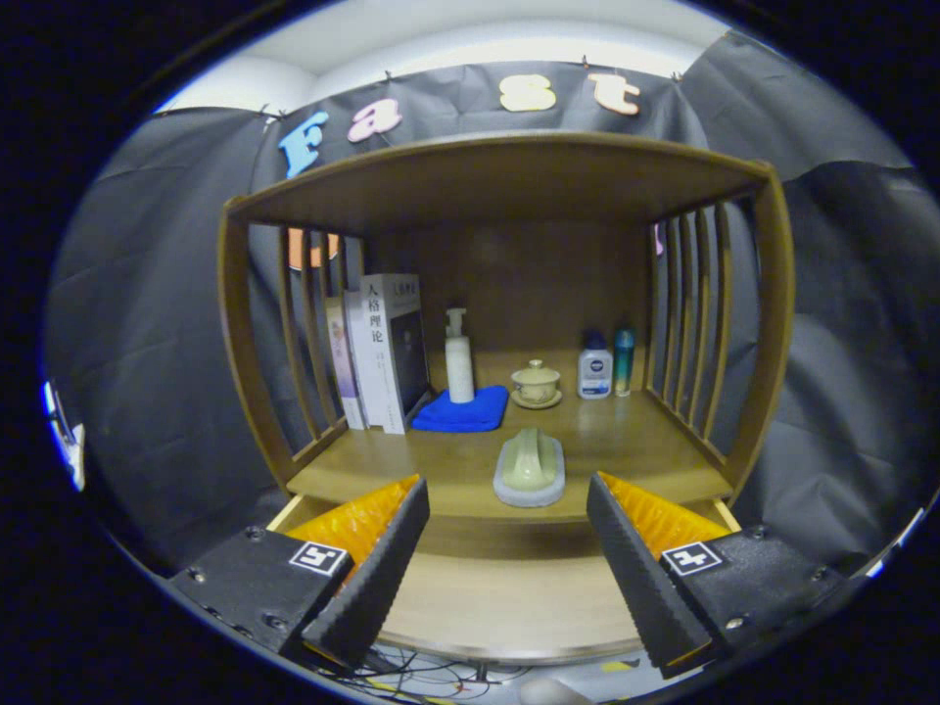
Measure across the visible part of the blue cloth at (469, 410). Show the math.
Physical size ≈ 14.7 cm
Edges: (416, 416), (505, 407)
Apparent size = √((505 − 416)² + (416 − 407)²) = 89 px
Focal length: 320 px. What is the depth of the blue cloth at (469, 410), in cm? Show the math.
Depth = focal length × physical size ÷ apparent size = 320 × 14.7 ÷ 89 = 52.9 cm
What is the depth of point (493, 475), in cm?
35.2
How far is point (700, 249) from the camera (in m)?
0.337
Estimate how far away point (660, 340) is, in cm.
53.6
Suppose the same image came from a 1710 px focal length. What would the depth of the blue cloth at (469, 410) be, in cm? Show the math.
Depth = focal length × physical size ÷ apparent size = 1710 × 14.7 ÷ 89 = 282.4 cm
